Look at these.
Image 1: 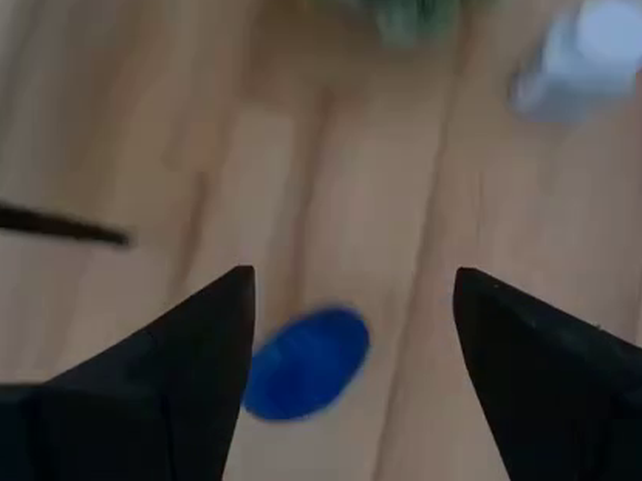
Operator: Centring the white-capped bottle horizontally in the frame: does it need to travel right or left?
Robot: left
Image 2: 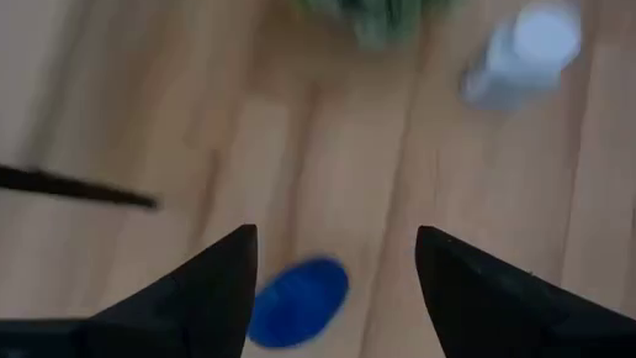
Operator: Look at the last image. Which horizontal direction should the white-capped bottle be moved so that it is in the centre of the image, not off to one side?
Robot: left
